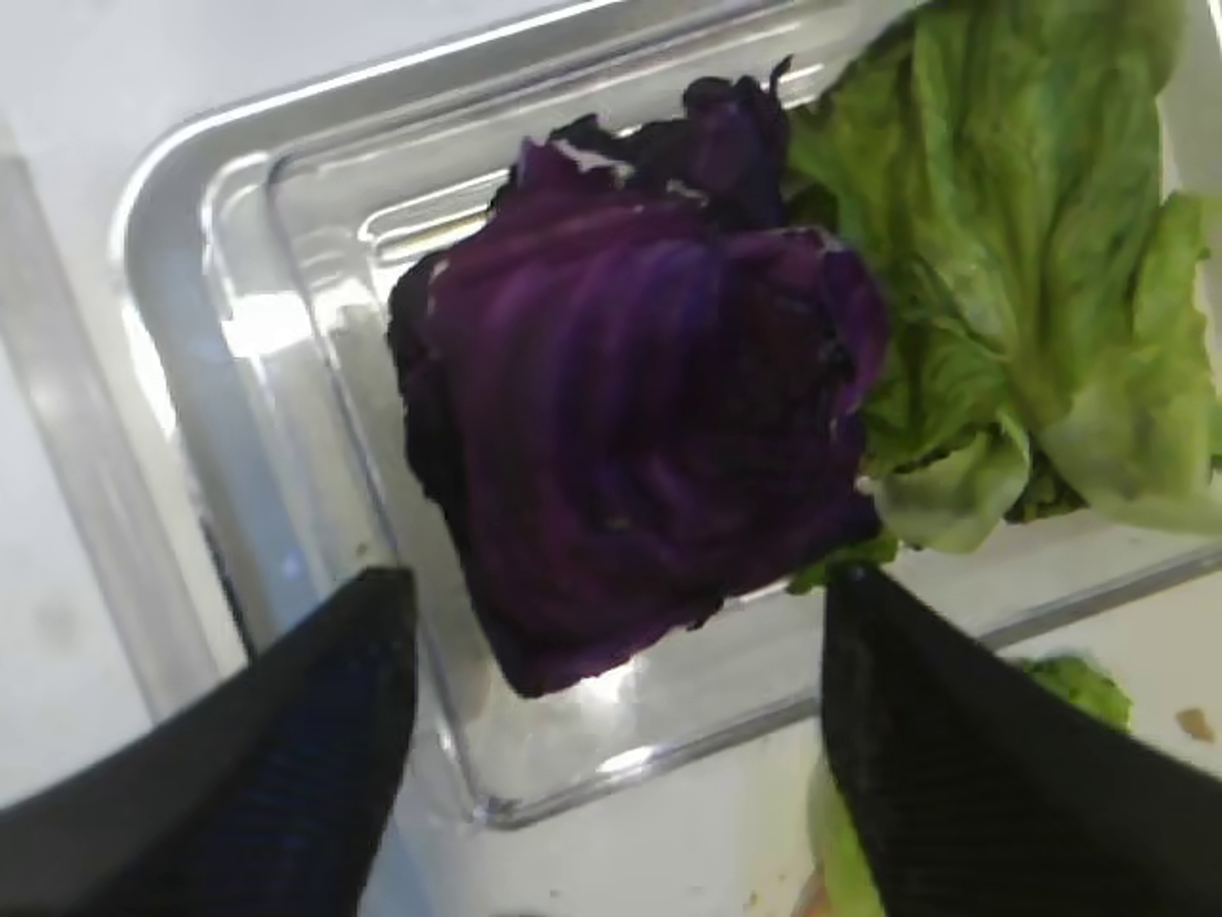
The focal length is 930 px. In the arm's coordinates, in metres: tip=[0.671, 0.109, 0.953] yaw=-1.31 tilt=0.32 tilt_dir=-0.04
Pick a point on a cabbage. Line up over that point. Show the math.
Cabbage: at (638, 363)
Going straight down, the gripper lands at: (580, 526)
Gap right in the image ~ 0.011 m
Gap up in the image ~ 0.033 m
Image right, in the arm's axes = (cos(yaw), sin(yaw)) = (cos(-1.31), sin(-1.31)) = (0.258, -0.966)
Image up, in the arm's axes = (-sin(yaw), cos(yaw)) = (0.966, 0.258)
Move = gap right * image right + gap up * image up = 0.011 * (0.258, -0.966) + 0.033 * (0.966, 0.258) = (0.035, -0.002) m
Goal = tip + move = (0.671, 0.109) + (0.035, -0.002) = (0.706, 0.107) m
Length of the move = sqrt(0.035**2 + (-0.002)**2) = 0.035 m
Lined up to begin with (within 0.02 m)? 0.035 >= 0.02, so no
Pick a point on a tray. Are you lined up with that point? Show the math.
Tray: at (273, 220)
Going straight down, the gripper lands at: (580, 526)
Gap right in the image ~ -0.067 m
Gap up in the image ~ 0.067 m
Image right, in the arm's axes = (cos(yaw), sin(yaw)) = (cos(-1.31), sin(-1.31)) = (0.258, -0.966)
Image up, in the arm's axes = (-sin(yaw), cos(yaw)) = (0.966, 0.258)
Move = gap right * image right + gap up * image up = -0.067 * (0.258, -0.966) + 0.067 * (0.966, 0.258) = (0.047, 0.082) m
Goal = tip + move = (0.671, 0.109) + (0.047, 0.082) = (0.718, 0.191) m
Length of the move = sqrt(0.047**2 + 0.082**2) = 0.095 m
Lined up (within 0.02 m)? 0.095 >= 0.02, so no
